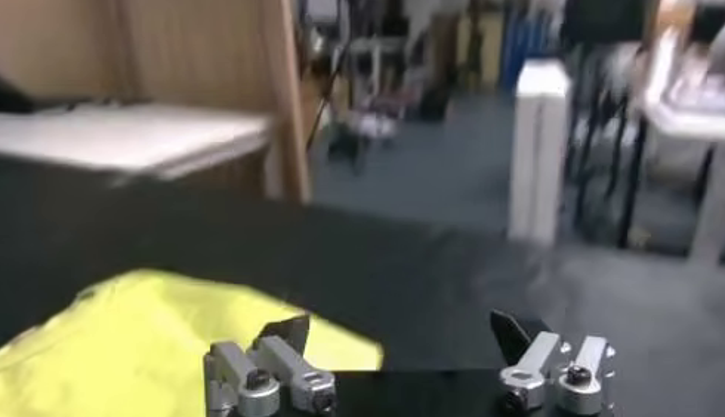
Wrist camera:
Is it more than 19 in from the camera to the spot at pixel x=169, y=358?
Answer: nope
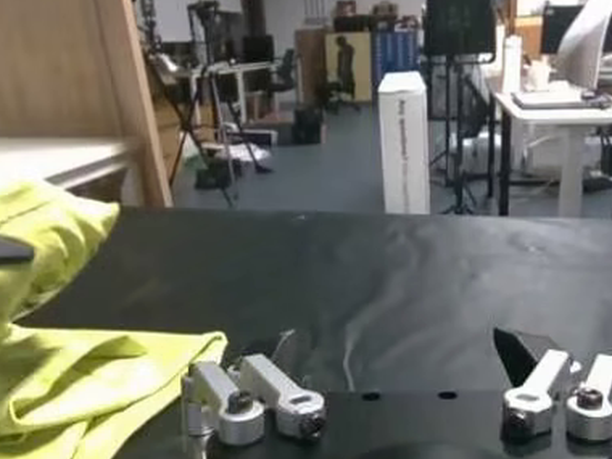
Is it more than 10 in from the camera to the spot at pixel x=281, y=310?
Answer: yep
